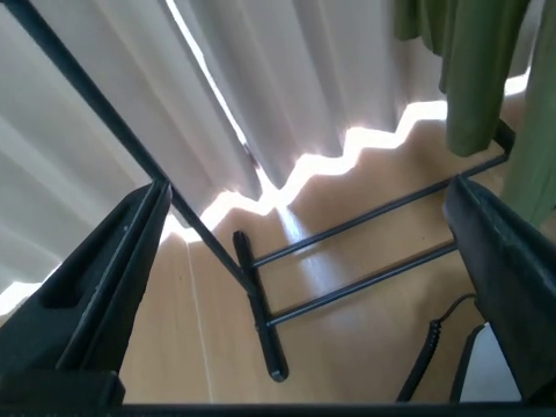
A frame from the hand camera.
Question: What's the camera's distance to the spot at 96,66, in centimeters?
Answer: About 66.2 cm from the camera.

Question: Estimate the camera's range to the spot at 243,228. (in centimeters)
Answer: I'd say 101.3 cm.

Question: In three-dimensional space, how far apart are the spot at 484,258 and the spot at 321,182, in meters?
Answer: It comes to 0.888 m.

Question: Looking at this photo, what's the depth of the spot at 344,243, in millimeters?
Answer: That's 918 mm.

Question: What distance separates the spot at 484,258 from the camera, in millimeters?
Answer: Its depth is about 135 mm.

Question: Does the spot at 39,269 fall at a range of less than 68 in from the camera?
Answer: yes

